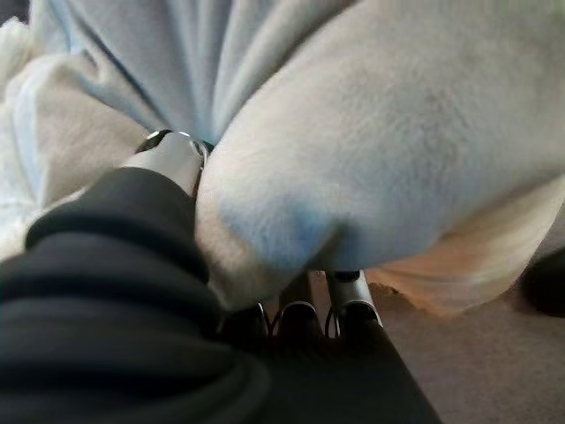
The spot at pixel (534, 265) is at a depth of 275 millimeters.
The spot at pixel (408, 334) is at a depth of 359 millimeters.
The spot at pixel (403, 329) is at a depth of 362 millimeters.
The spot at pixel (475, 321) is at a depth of 316 millimeters.
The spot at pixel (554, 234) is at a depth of 259 millimeters.
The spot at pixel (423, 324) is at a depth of 349 millimeters.
